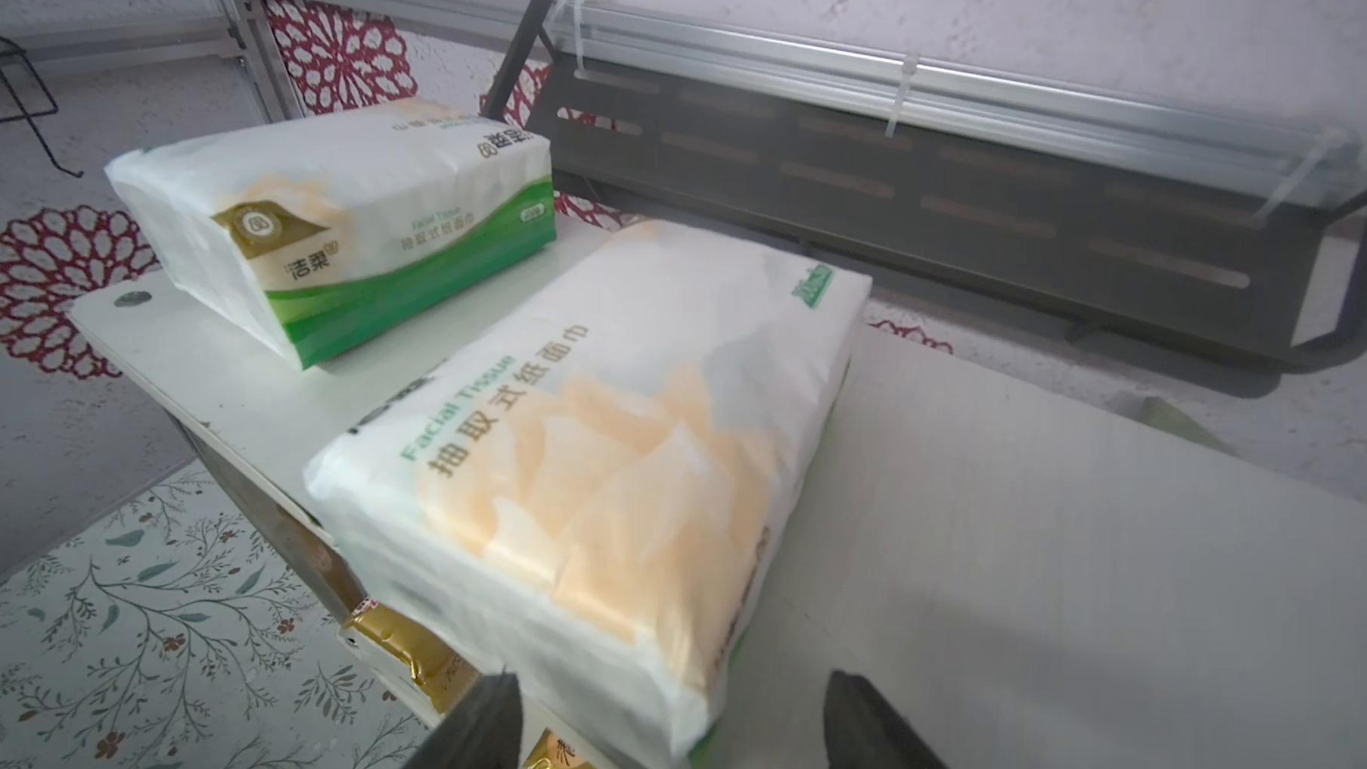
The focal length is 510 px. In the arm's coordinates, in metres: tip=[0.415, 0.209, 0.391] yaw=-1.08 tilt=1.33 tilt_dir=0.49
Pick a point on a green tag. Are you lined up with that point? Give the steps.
Green tag: at (810, 289)
Spot straight below the gripper: (673, 708)
Gap right in the image: about 0.039 m
Gap up in the image: about 0.101 m
Image right, in the arm's axes = (cos(yaw), sin(yaw)) = (cos(-1.08), sin(-1.08)) = (0.471, -0.882)
Image up, in the arm's axes = (-sin(yaw), cos(yaw)) = (0.882, 0.471)
Move = gap right * image right + gap up * image up = 0.039 * (0.471, -0.882) + 0.101 * (0.882, 0.471) = (0.107, 0.013) m
New position = tip + move = (0.415, 0.209) + (0.107, 0.013) = (0.522, 0.222) m
Distance to move = sqrt(0.107^2 + 0.013^2) = 0.108 m
Lined up (within 0.02 m)? 0.108 >= 0.02, so no
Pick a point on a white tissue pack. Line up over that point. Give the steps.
White tissue pack: at (321, 223)
Spot straight below the gripper: (673, 708)
Gap right in the image: about -0.121 m
Gap up in the image: about 0.128 m
Image right, in the arm's axes = (cos(yaw), sin(yaw)) = (cos(-1.08), sin(-1.08)) = (0.471, -0.882)
Image up, in the arm's axes = (-sin(yaw), cos(yaw)) = (0.882, 0.471)
Move = gap right * image right + gap up * image up = -0.121 * (0.471, -0.882) + 0.128 * (0.882, 0.471) = (0.056, 0.167) m
New position = tip + move = (0.415, 0.209) + (0.056, 0.167) = (0.471, 0.376) m
Distance to move = sqrt(0.056^2 + 0.167^2) = 0.176 m
Lined up before moving (within 0.02 m)? 0.176 >= 0.02, so no
